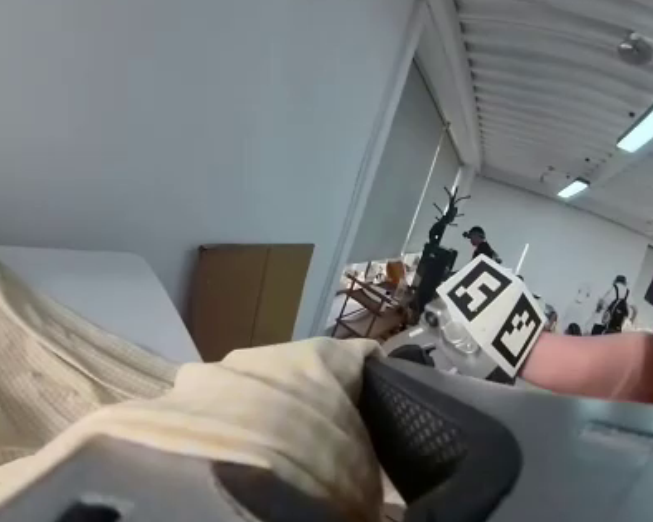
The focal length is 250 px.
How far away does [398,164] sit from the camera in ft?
6.887

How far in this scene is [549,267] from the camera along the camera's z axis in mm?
3245

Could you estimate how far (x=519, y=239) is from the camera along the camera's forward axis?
11.777 feet

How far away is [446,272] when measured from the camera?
2.803 meters

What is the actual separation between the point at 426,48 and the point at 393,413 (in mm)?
2375

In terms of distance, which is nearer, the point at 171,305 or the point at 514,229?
the point at 171,305

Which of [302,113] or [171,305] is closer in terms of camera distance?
[171,305]

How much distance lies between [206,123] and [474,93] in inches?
115.46

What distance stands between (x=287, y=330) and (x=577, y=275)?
4.470 m

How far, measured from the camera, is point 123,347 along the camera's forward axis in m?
0.258

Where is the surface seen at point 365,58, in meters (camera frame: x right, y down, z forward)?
(0.180, -1.009, 1.017)

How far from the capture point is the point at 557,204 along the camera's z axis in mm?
3201

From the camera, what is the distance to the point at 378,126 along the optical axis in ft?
4.311

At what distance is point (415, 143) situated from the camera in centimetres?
219.6

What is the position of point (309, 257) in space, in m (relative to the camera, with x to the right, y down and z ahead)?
(-0.089, -0.017, 1.287)

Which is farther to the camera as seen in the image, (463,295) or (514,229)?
(514,229)

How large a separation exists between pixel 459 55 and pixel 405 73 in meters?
0.927

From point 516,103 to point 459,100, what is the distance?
25.57 inches

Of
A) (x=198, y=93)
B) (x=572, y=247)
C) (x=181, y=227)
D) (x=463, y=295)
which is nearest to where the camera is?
(x=463, y=295)

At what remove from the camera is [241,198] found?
86.0cm

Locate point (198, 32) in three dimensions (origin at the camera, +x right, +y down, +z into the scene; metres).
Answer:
(-0.365, -0.611, 0.490)

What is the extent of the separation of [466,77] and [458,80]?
151 mm

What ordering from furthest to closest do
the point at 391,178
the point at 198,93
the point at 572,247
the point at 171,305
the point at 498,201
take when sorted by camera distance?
the point at 498,201, the point at 572,247, the point at 391,178, the point at 198,93, the point at 171,305
